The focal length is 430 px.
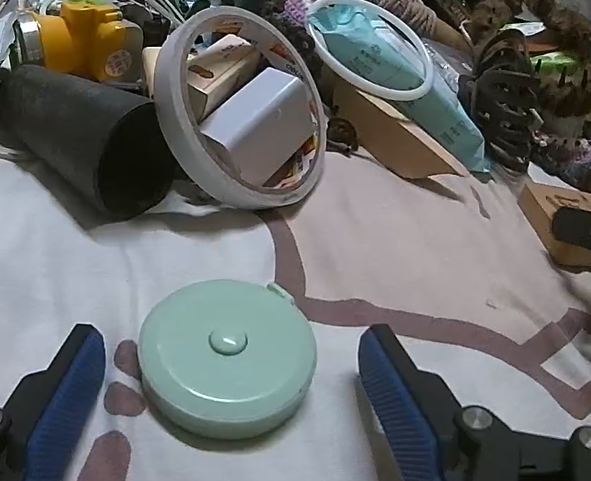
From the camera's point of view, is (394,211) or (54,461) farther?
(394,211)

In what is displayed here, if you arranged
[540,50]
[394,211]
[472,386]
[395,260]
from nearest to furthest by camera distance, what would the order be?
[472,386]
[395,260]
[394,211]
[540,50]

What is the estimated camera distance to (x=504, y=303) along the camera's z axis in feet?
0.54

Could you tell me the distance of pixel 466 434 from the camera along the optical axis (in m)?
0.07

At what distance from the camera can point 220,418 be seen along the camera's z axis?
0.313ft

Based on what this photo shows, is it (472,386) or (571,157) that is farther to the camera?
(571,157)

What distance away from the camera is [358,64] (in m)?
0.22

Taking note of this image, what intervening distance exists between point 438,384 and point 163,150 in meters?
0.13

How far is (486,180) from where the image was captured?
253mm

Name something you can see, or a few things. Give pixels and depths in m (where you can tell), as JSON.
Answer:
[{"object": "white ring", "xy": [243, 106]}, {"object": "yellow toy", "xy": [82, 36], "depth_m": 0.200}, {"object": "black tube", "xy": [86, 137], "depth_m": 0.132}, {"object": "mint tape measure", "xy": [227, 359], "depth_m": 0.106}]

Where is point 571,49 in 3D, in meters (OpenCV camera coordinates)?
(0.270, -0.172, 0.317)

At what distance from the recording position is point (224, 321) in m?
0.12

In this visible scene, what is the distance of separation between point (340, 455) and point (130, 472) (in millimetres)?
54

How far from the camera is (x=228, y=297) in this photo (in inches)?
4.80

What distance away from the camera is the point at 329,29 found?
0.22 meters

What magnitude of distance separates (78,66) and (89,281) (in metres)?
0.15

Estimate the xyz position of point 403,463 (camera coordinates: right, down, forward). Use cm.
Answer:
(2.6, 4.9, 8.5)

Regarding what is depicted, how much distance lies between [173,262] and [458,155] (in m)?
0.20
